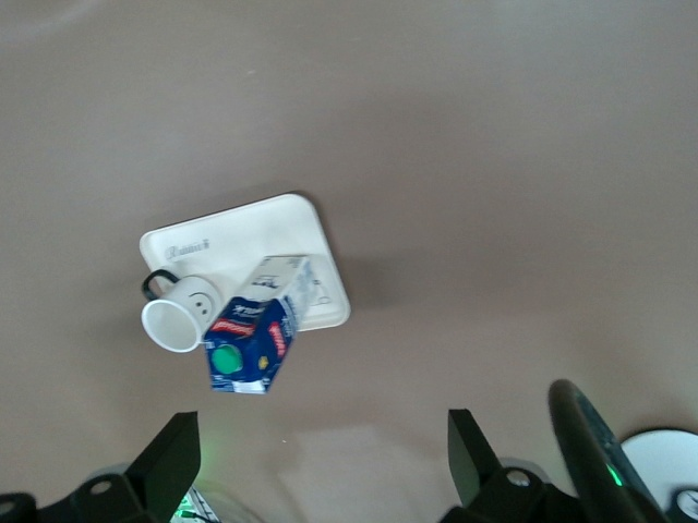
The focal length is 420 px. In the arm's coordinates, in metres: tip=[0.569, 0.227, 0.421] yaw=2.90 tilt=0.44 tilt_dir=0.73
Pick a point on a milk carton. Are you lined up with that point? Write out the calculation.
Milk carton: at (248, 342)
Going straight down, the gripper lands at: (424, 162)
Offset right in the picture ≈ -0.163 m
Offset up in the picture ≈ -0.162 m
Picture right, in the arm's axes = (cos(yaw), sin(yaw)) = (cos(2.90), sin(2.90)) = (-0.971, 0.239)
Picture up, in the arm's axes = (-sin(yaw), cos(yaw)) = (-0.239, -0.971)
Move = offset right * picture right + offset up * picture up = -0.163 * (-0.971, 0.239) + (-0.162) * (-0.239, -0.971) = (0.197, 0.118) m
Goal = tip + move = (0.569, 0.227) + (0.197, 0.118) = (0.766, 0.345) m
Distance to move = sqrt(0.197^2 + 0.118^2) = 0.230 m
Lined up (within 0.02 m)? 0.230 >= 0.02, so no
